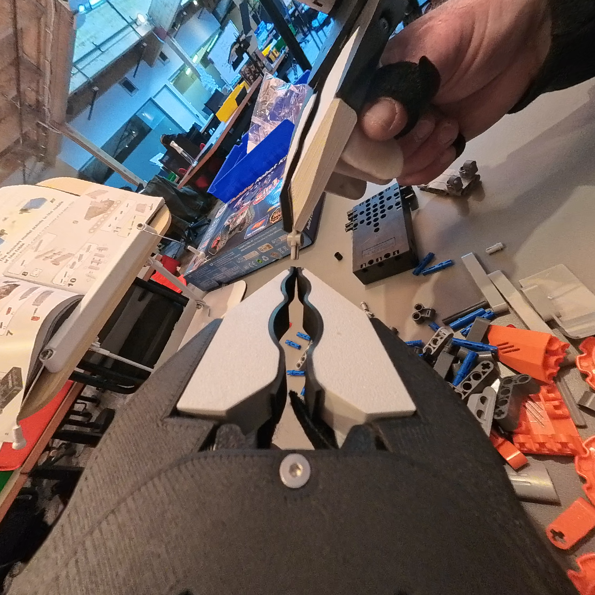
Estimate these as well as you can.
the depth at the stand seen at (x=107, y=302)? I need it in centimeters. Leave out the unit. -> 31.7
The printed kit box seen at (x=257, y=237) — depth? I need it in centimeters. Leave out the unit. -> 38.1
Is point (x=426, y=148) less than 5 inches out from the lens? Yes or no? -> No.
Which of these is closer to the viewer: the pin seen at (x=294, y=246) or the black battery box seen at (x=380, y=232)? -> pin
